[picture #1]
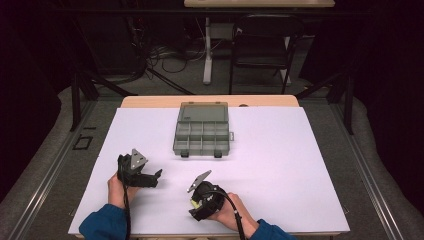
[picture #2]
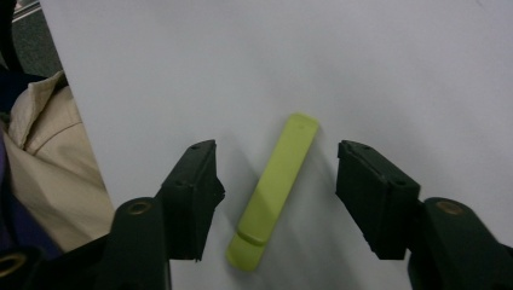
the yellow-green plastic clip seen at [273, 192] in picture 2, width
1.3 cm

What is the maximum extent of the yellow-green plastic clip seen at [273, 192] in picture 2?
7.0 cm

